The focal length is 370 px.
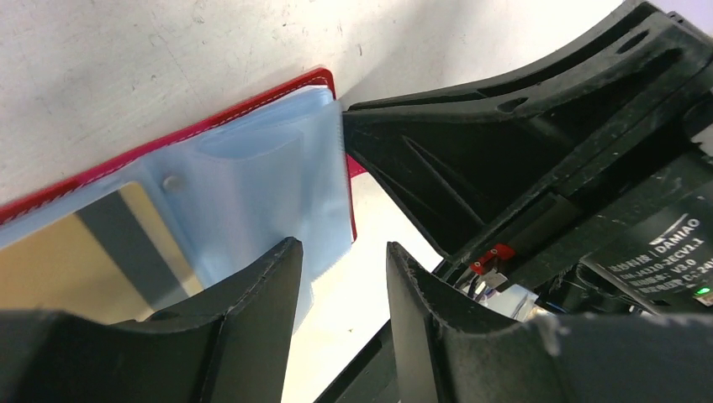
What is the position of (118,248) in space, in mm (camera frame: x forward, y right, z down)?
(123, -80, 14)

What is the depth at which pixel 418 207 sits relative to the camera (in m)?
0.16

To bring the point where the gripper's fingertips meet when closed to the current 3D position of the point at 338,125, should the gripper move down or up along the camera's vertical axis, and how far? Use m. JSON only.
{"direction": "up", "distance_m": 0.053}

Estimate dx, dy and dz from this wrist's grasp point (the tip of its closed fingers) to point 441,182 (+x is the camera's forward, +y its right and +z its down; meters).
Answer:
(-0.005, 0.040, -0.026)

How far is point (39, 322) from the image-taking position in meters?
0.03

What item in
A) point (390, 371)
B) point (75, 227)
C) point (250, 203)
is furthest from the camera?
point (390, 371)

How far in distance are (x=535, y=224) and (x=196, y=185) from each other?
0.12 meters

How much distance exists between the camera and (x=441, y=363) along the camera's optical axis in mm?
54

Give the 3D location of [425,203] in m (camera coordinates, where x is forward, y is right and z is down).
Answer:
(0.156, 0.030, -0.001)

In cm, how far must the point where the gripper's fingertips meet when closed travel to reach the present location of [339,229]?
4.4

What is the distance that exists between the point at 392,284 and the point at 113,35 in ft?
0.37

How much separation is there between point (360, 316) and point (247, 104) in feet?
0.61

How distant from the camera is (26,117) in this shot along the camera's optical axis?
0.314 ft

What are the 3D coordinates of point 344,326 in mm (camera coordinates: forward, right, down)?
(263, -7, 87)

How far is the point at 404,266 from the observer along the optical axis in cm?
10.9

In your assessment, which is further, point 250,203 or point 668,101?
point 250,203

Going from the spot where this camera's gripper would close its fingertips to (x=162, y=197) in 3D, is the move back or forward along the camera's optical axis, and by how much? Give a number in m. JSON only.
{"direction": "back", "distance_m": 0.021}

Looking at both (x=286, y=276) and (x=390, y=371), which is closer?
(x=286, y=276)

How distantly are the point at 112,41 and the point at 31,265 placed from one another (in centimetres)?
7.0

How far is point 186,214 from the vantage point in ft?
0.45

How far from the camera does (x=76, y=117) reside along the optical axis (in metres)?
0.10

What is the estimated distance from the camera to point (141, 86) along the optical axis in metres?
0.11

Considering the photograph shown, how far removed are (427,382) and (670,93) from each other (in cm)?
9.3

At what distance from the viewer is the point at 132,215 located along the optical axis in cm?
12.2

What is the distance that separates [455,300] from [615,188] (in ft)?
0.21

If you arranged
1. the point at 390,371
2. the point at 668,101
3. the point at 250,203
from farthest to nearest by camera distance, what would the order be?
the point at 390,371 → the point at 250,203 → the point at 668,101

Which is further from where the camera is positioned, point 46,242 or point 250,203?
point 250,203
